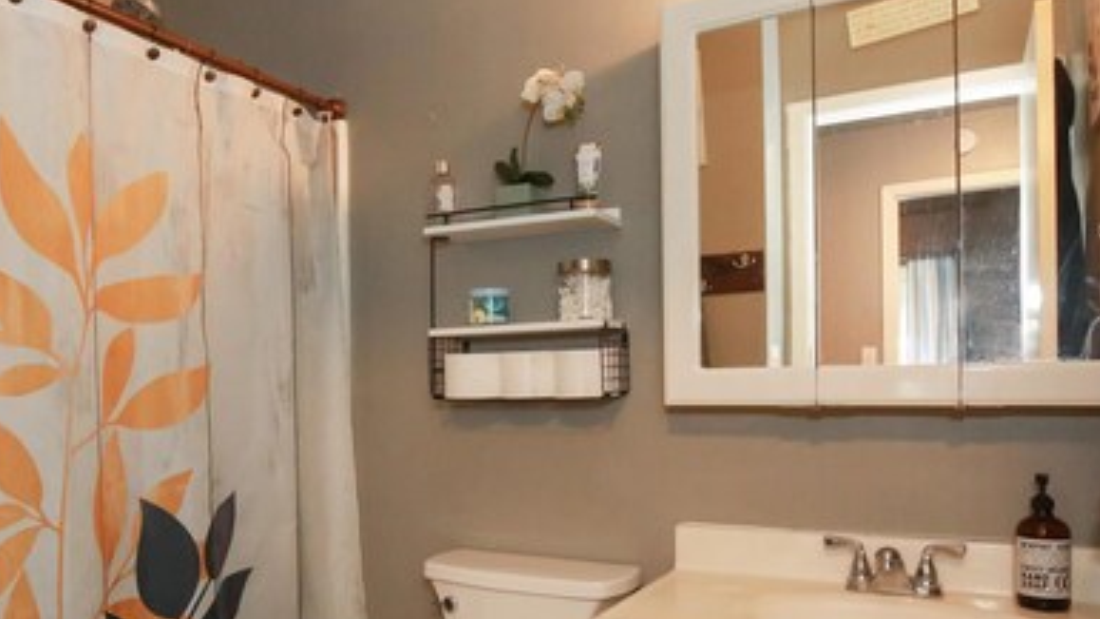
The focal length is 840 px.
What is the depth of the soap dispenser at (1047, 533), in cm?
137.1
